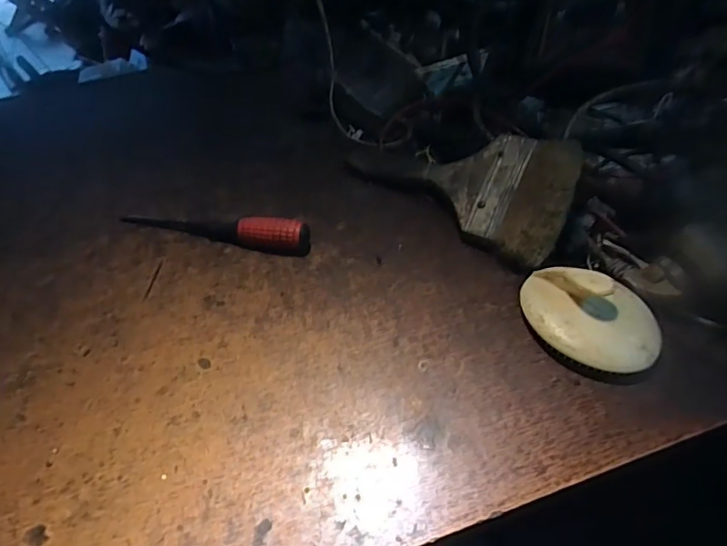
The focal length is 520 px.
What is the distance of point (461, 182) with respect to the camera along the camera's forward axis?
0.432 m

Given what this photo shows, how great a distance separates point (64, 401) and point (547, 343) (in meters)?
0.318

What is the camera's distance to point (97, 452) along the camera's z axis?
0.311 metres

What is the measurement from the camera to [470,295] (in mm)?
388

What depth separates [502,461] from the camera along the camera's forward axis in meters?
0.301

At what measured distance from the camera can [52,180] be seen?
0.509 meters

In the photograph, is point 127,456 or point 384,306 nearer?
point 127,456

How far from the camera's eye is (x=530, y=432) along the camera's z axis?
31.2cm

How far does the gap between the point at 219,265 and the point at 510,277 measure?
22.8 centimetres

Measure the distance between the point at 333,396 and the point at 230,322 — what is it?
0.322 feet

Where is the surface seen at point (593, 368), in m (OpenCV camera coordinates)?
(0.150, 0.062, 0.339)

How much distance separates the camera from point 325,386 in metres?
0.338

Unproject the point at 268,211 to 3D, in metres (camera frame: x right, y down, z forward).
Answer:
(-0.085, -0.055, 0.460)

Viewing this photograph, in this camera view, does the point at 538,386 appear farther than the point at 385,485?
Yes

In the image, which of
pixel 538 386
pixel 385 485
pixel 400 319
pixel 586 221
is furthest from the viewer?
pixel 586 221

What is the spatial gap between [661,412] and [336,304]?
0.224m

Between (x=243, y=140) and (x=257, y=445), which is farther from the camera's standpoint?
(x=243, y=140)

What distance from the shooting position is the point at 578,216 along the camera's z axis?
424mm

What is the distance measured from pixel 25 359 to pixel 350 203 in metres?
0.274

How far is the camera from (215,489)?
294mm

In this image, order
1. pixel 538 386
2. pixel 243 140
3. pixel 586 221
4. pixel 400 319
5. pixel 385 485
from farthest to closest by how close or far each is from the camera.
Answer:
pixel 243 140
pixel 586 221
pixel 400 319
pixel 538 386
pixel 385 485

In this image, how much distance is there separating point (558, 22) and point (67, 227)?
0.505 m

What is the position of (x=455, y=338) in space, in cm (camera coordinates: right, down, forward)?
(6.4, 4.6, 36.1)
